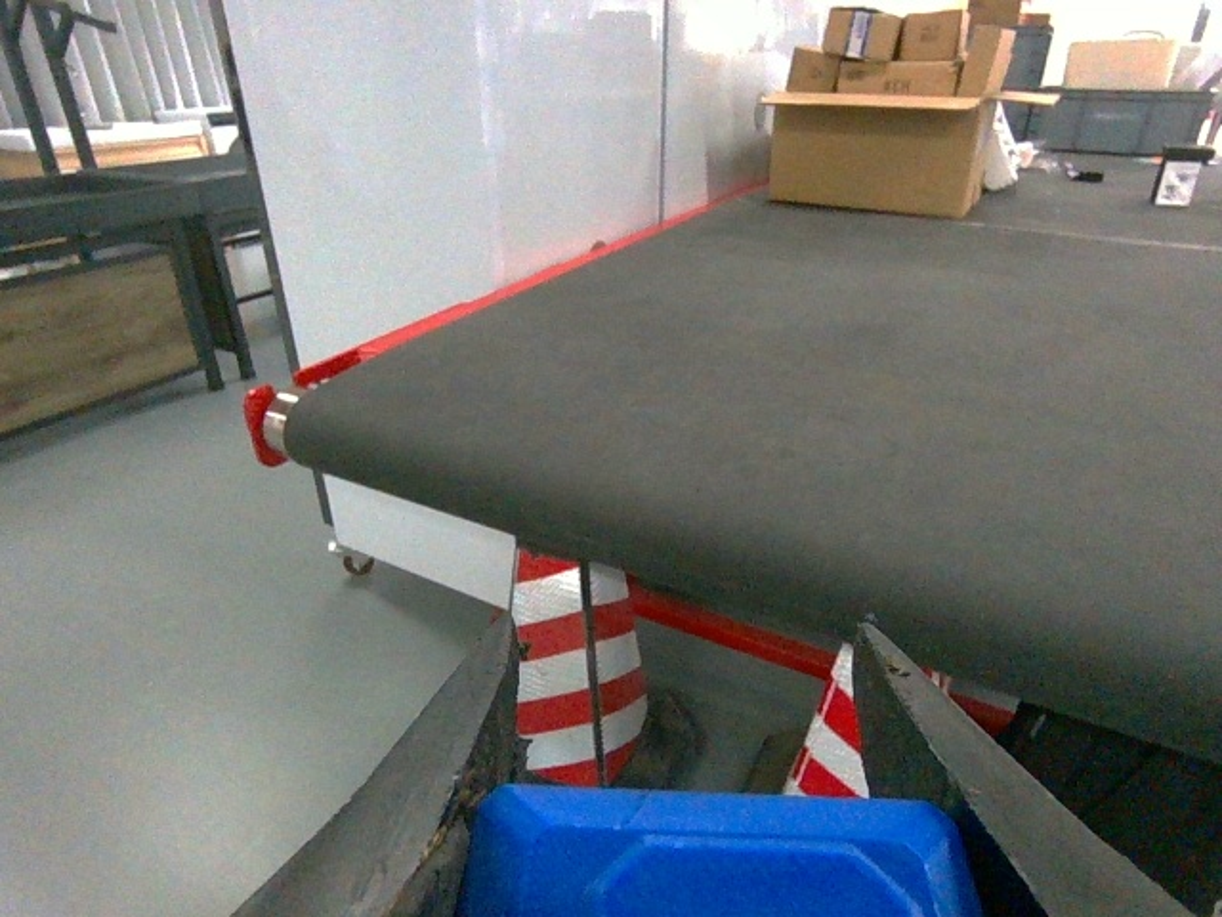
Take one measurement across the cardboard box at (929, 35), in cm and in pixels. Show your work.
Actual size ≈ 13.2 cm
Edges: (902, 35), (967, 35)
Size in pixels = 967 - 902 = 65 px
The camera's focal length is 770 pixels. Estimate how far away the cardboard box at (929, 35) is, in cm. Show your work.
Depth = focal length · actual size / size in pixels = 770 · 13.2 / 65 = 156.4 cm
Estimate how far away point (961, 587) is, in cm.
54.6
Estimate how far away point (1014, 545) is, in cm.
57.6
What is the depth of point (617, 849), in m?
0.06
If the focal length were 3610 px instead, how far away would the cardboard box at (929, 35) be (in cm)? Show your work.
Depth = focal length · actual size / size in pixels = 3610 · 13.2 / 65 = 733.1 cm
